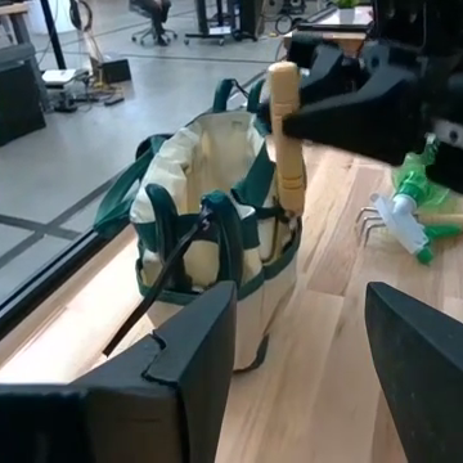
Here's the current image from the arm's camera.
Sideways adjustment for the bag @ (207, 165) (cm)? Left: 6.7 centimeters.
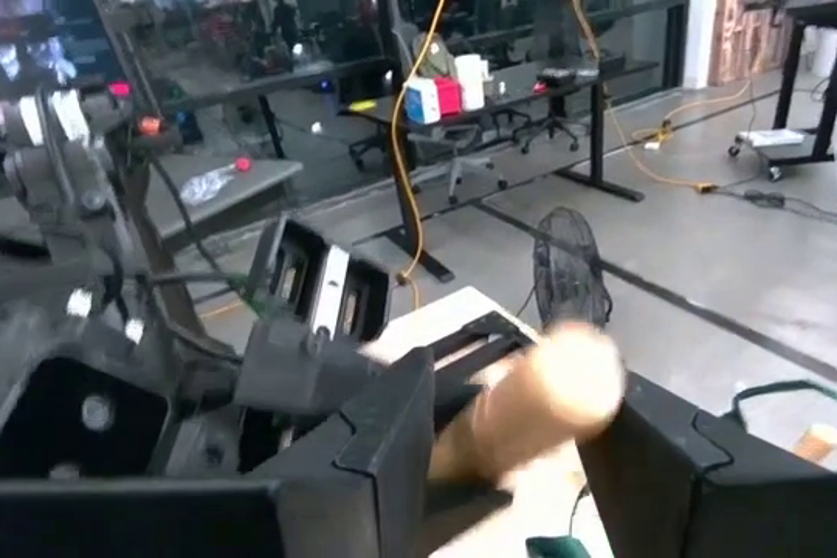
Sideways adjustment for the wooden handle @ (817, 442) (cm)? Right: 22.8 centimeters.
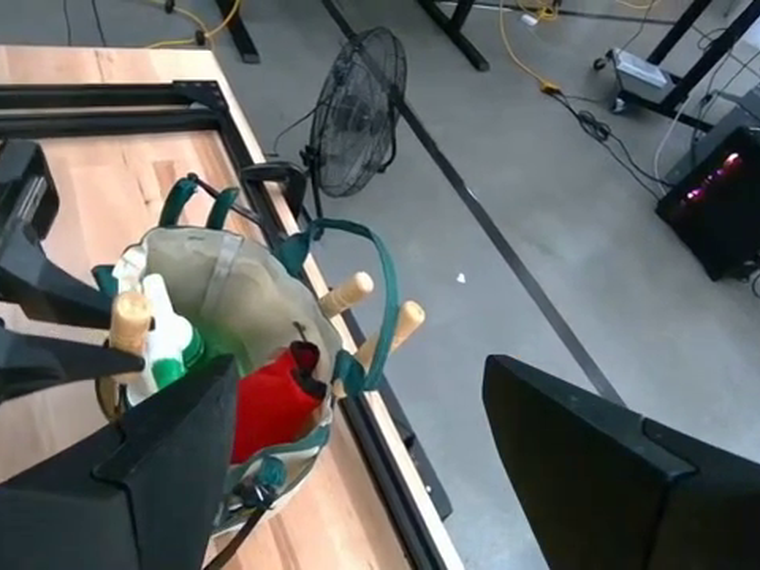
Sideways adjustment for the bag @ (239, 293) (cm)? Left: 7.6 centimeters.
